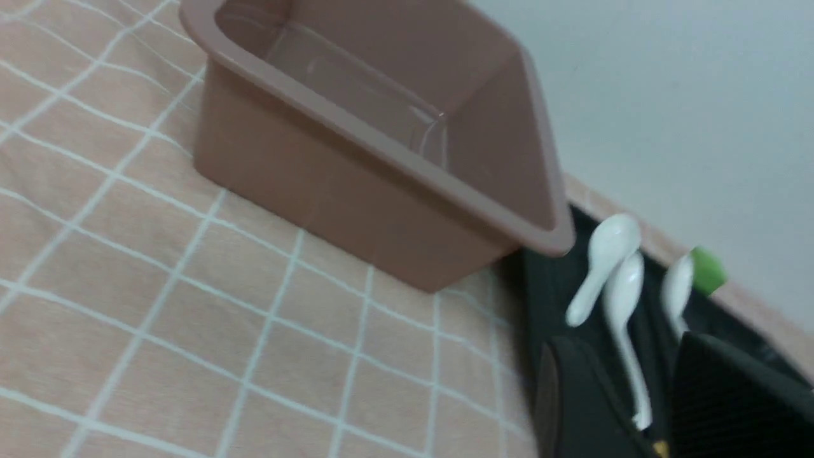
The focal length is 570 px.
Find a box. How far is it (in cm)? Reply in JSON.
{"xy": [331, 191], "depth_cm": 29.5}
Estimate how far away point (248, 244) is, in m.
0.29
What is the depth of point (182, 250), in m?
0.27
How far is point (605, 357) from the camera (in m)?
0.42
